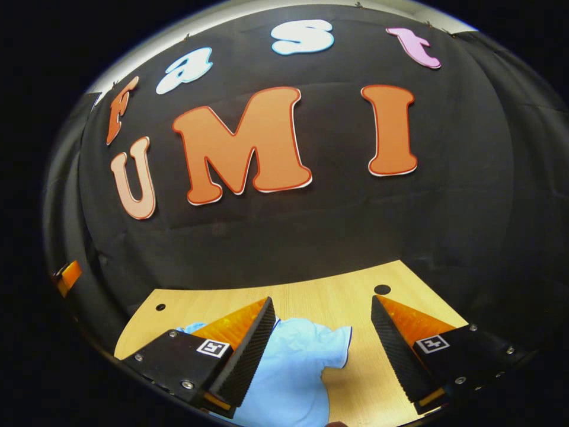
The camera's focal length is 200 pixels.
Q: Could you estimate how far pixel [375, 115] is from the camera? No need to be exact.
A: roughly 16 inches
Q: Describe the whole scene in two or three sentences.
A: A wide-angle view shows an open gripper with black and orange fingers above a light wooden table, where a light blue garment is lying. Behind the table hangs a black cloth backdrop decorated with large colourful letters spelling "Fast UMI".
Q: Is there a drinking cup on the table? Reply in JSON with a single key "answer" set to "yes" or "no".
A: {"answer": "no"}
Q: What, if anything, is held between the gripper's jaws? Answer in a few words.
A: Nothing, the jaws are open.
